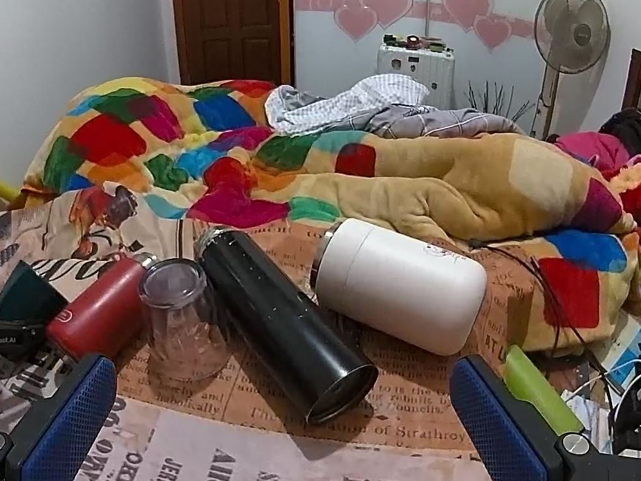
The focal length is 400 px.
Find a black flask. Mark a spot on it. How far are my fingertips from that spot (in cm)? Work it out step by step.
Where the fingertips would meet: pixel (281, 357), depth ≈ 12.9 cm
Black flask: pixel (286, 324), depth ≈ 28.2 cm
Forward = object depth - fingertip depth = 28.2 - 12.9 = 15.3 cm
Right of the fingertips ≈ 0.4 cm
Down from the fingertips ≈ 1.9 cm
Distance = √(forward² + right² + down²) = √(15.3² + 0.4² + 1.9²) = 15.4 cm
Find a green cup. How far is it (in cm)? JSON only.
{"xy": [31, 295], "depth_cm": 32.1}
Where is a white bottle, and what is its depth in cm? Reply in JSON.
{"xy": [401, 286], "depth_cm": 29.2}
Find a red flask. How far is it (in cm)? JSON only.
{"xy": [99, 311], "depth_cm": 30.7}
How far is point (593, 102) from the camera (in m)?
1.36
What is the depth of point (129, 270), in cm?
34.0
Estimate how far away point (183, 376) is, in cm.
31.0
